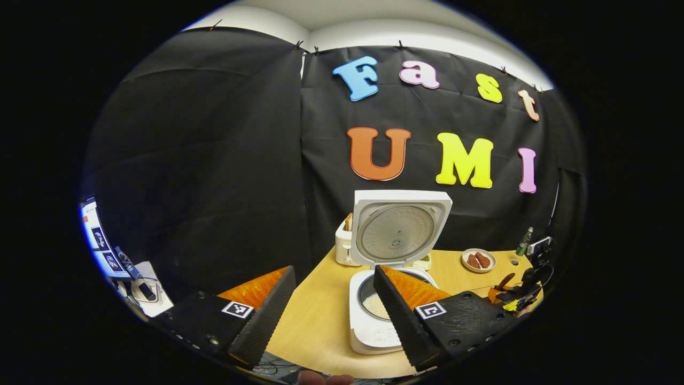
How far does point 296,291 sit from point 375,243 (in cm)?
33.2

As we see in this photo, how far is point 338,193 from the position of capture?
88.4cm

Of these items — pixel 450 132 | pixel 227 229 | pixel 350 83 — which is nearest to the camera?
pixel 227 229

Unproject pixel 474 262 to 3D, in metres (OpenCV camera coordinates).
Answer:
(0.570, 0.329, 0.506)

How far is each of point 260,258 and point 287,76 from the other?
1084 millimetres

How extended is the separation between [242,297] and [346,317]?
427mm

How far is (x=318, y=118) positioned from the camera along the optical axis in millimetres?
813

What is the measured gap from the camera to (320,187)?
35.88 inches

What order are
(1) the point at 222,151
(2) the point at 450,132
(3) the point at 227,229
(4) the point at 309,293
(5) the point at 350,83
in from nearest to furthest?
(4) the point at 309,293 < (1) the point at 222,151 < (3) the point at 227,229 < (2) the point at 450,132 < (5) the point at 350,83

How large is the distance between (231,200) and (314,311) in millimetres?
560

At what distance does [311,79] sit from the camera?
2.505 ft

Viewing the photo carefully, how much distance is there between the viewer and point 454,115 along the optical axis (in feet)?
2.057

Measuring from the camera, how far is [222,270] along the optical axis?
55.6cm

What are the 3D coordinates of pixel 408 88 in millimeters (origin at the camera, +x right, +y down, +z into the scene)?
(344, -616, 665)

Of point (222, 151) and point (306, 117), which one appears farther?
point (306, 117)

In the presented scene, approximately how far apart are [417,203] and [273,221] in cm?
68.0

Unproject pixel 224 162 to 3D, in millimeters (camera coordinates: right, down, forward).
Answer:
(-462, -144, 547)

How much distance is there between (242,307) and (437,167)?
34.23 inches

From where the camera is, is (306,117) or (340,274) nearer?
(340,274)

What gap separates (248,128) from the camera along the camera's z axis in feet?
1.970

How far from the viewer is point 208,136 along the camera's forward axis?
0.464 metres

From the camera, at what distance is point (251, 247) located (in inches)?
27.23

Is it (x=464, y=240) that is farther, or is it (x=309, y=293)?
(x=464, y=240)
